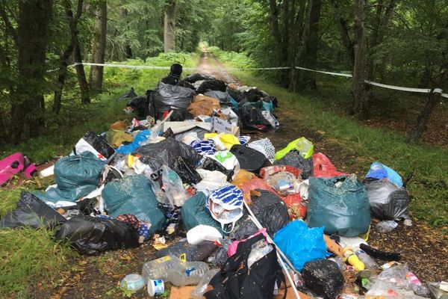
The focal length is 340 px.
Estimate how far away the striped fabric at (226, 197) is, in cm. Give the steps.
Endpoints: (208, 197), (243, 197)
Real size ≈ 35.0 cm
Apparent size = 243 - 208 = 35 px
Distance = focal length × real size / apparent size = 340 × 35.0 / 35 = 340.0 cm
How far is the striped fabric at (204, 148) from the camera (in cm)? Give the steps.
Endpoints: (190, 145), (215, 145)
Real size ≈ 37.1 cm
Apparent size = 215 - 190 = 25 px
Distance = focal length × real size / apparent size = 340 × 37.1 / 25 = 504.6 cm
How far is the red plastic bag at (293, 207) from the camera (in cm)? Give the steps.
Endpoints: (290, 194), (302, 219)
Real size ≈ 30.8 cm
Apparent size = √((302 - 290)² + (219 - 194)²) = 28 px
Distance = focal length × real size / apparent size = 340 × 30.8 / 28 = 374.0 cm
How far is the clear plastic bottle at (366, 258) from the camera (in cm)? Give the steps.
Endpoints: (359, 249), (374, 269)
Real size ≈ 22.9 cm
Apparent size = √((374 - 359)² + (269 - 249)²) = 25 px
Distance = focal length × real size / apparent size = 340 × 22.9 / 25 = 311.4 cm
